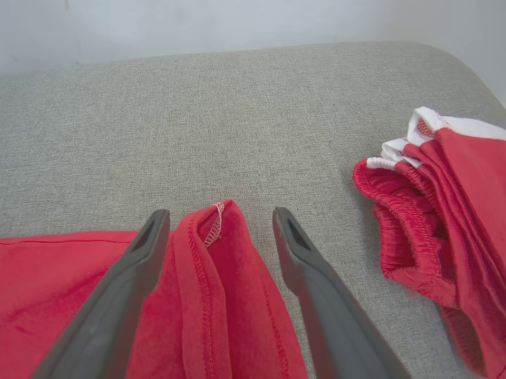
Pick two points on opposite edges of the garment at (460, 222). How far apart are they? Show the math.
Actual size ≈ 14.2 cm
Edge pixels: (460, 118), (460, 353)
Size in the image = 353 - 118 = 235 px
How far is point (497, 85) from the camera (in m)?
0.508
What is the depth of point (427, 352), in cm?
14.3
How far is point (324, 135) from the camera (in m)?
0.210
